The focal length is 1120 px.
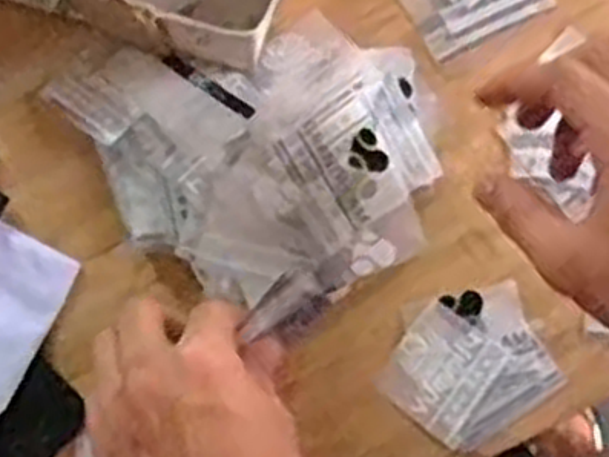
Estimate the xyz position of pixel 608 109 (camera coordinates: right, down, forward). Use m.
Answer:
(0.120, -0.047, 0.454)

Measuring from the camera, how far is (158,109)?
1.779 feet

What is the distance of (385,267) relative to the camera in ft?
1.824

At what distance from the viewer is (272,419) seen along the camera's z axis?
1.514 ft

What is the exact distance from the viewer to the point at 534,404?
0.553 meters

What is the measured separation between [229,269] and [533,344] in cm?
15.2

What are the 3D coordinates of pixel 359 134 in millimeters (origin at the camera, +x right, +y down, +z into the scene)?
(27, -47, 555)

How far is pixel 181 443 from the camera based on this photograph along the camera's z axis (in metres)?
0.445

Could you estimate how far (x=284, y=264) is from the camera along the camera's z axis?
1.770 feet

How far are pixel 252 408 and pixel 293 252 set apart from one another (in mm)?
105

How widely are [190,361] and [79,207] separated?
0.463 ft

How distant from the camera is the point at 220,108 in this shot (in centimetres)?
55.2

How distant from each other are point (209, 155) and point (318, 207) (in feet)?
0.193

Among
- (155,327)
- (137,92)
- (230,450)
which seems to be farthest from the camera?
(137,92)

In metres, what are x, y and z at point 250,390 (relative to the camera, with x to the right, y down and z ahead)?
(-0.022, 0.066, 0.461)

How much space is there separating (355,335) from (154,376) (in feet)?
0.422

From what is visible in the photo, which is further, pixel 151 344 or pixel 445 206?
pixel 445 206

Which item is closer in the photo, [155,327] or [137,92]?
[155,327]

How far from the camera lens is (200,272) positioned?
1.787 feet

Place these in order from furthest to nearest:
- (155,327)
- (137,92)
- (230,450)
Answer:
(137,92) → (155,327) → (230,450)

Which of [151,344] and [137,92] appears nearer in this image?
[151,344]

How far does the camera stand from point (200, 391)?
449 mm

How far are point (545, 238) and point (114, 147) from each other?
0.207m
